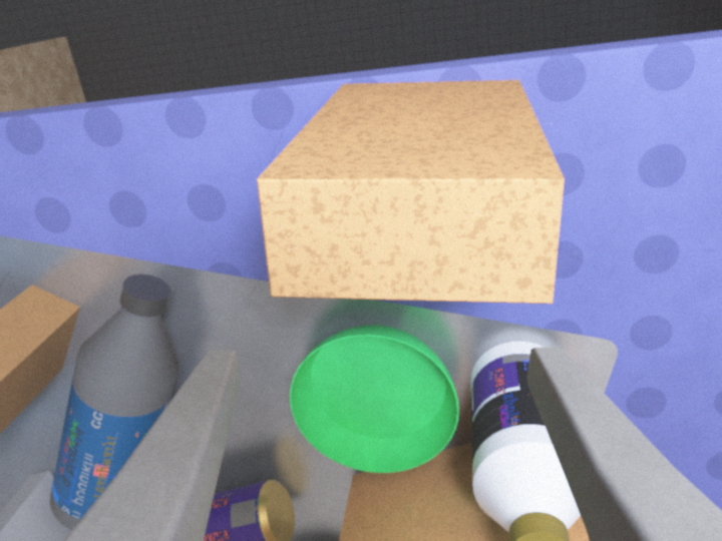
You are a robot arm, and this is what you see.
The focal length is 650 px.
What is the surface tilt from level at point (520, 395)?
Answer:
90 degrees
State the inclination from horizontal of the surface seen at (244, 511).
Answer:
57 degrees
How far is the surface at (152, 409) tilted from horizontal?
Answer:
60 degrees
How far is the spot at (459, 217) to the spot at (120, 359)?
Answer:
11.5 inches
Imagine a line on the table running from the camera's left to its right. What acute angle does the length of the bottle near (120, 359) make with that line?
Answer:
70 degrees
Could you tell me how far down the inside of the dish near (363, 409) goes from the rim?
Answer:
1.1 inches
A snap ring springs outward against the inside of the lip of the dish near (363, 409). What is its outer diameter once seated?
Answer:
4.5 inches
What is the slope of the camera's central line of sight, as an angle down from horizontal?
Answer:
63 degrees
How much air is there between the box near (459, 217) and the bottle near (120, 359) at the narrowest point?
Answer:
5.7 inches
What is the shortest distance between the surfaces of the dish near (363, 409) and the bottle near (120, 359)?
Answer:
3.2 inches
